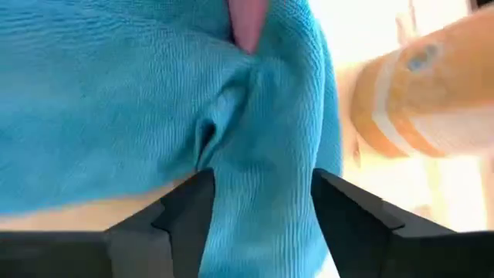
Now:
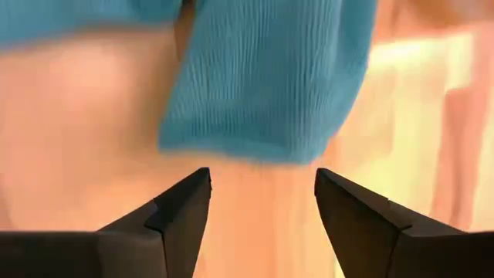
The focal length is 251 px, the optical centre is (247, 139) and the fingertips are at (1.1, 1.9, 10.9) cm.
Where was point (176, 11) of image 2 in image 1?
[188, 170]
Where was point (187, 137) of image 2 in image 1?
out of view
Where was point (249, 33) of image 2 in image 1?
[245, 196]
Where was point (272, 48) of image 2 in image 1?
[263, 208]
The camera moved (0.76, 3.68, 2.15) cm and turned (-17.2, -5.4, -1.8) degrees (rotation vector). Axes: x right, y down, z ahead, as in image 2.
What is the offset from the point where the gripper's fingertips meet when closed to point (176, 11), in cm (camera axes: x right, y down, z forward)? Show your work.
Same point in image 1: (188, 170)
Lens distortion: small
Corrected for the turn = (188, 170) rotated by (17.2, 5.4, 1.8) degrees = (212, 93)
Parallax in y = 93 − 11 = 82 px
Pixels from centre = 93 − 139 = -46 px
Depth = (focal length × move down − pixels from centre × move ahead) / parallax = (251 × 3.68 − (-46) × 2.15) / 82 = (923.68 − (-98.9)) / 82 = 1022.58 / 82 = 12.5 cm
Right of the camera = (x − centre x) × depth / focal length = (176 − 247) × 12.5 / 251 = -3.5 cm
Down from the camera = (y − centre y) × depth / focal length = (11 − 139) × 12.5 / 251 = -6.4 cm
From the fingertips = (right, down, depth) − fingertips = (-3.5, -6.4, 12.5) − (1.1, 1.9, 10.9) = (-4.6, -8.3, 1.6) cm
Is that point where the fingertips would close? no
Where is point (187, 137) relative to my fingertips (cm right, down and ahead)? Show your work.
Same point in image 1: out of view, so can't triangulate
Depth by eye ≈ 12.2 cm
Right of the camera = (x − centre x) × depth / focal length = (187 − 247) × 12.2 / 251 = -2.9 cm
Down from the camera = (y − centre y) × depth / focal length = (137 − 139) × 12.2 / 251 = -0.1 cm
From the fingertips = (right, down, depth) − fingertips = (-2.9, -0.1, 12.2) − (1.1, 1.9, 10.9) = (-4.0, -2.0, 1.3) cm
Is that point where the fingertips would close? no
